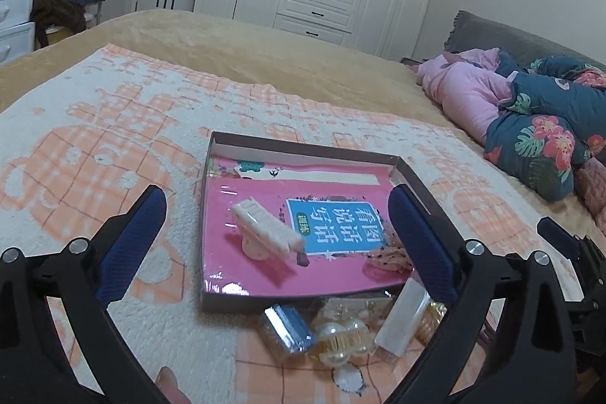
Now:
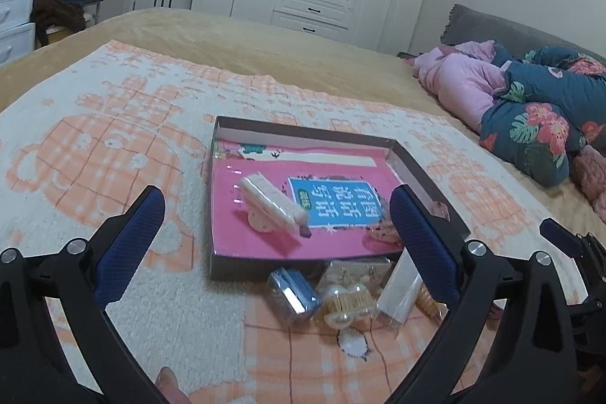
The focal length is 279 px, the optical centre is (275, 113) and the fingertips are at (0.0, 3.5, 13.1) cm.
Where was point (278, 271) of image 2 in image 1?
[272, 308]
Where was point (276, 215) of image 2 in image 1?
[270, 242]
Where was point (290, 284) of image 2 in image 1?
[284, 321]
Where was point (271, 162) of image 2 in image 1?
[269, 181]
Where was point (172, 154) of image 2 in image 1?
[164, 172]
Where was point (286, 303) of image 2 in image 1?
[280, 341]
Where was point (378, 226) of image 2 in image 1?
[379, 253]
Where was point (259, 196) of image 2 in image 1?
[253, 223]
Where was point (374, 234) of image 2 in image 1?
[375, 262]
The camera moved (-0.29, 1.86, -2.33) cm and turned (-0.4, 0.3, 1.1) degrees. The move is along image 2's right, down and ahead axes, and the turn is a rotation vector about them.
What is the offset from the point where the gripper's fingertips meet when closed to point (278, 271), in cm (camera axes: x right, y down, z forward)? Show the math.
Match in image 1: (272, 308)
Lens distortion: too large to triangulate
Depth ~ 19.3 cm
Right of the camera ~ 0.2 cm
Down from the camera ~ 12.4 cm
Offset = (right, down, depth) - fingertips = (0.2, 12.4, 19.3) - (0.0, 3.5, 13.1) = (0.2, 8.9, 6.2) cm
Would the fingertips close on that exact spot? no
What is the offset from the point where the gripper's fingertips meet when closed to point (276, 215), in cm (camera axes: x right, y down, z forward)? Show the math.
Match in image 1: (270, 242)
Lens distortion: too large to triangulate
Depth ~ 24.7 cm
Right of the camera ~ 0.1 cm
Down from the camera ~ 9.5 cm
Offset = (right, down, depth) - fingertips = (0.1, 9.5, 24.7) - (0.0, 3.5, 13.1) = (0.1, 6.0, 11.6) cm
Would the fingertips close on that exact spot? no
